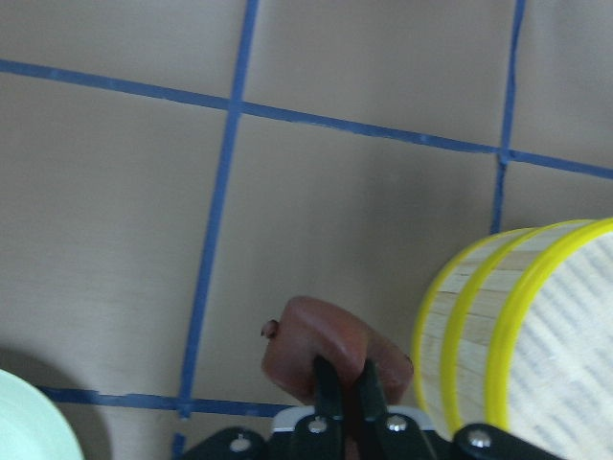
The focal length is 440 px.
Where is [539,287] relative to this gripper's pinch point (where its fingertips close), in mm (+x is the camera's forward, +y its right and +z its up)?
(120, 133, 22)

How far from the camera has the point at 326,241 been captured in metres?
0.37

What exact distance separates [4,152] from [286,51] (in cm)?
23.5

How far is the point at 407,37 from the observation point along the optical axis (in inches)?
15.73

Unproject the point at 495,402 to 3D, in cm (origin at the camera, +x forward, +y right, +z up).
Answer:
(27.3, 11.5, -10.5)

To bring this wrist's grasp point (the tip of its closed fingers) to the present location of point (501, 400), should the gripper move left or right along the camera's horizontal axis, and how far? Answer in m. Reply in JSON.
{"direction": "right", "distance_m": 0.106}

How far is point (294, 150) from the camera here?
1.222 feet

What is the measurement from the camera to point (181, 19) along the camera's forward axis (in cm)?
36.5

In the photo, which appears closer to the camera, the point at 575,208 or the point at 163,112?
the point at 163,112

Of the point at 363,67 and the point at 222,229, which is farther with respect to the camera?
the point at 363,67

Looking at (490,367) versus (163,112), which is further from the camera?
(163,112)

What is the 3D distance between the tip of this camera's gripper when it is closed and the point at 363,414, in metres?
0.04

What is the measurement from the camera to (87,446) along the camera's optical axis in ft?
1.06

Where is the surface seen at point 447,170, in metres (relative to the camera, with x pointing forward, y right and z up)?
(0.396, 0.124, 0.055)

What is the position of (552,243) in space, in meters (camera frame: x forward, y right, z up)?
(0.290, 0.159, -0.008)

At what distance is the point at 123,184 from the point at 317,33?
207 mm

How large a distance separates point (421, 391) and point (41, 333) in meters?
0.29

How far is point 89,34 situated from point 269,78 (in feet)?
0.48

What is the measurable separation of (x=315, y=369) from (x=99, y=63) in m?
0.32

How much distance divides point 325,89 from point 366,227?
0.12m

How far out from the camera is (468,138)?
40.2cm

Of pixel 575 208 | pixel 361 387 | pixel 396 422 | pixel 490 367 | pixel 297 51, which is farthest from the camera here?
pixel 575 208

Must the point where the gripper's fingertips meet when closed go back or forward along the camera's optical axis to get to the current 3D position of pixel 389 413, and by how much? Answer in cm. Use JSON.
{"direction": "back", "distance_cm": 4.1}

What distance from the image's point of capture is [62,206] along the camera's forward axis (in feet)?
1.11

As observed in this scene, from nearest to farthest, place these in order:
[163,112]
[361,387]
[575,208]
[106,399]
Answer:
1. [361,387]
2. [106,399]
3. [163,112]
4. [575,208]

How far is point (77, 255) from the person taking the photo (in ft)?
1.10

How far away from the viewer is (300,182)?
14.61 inches
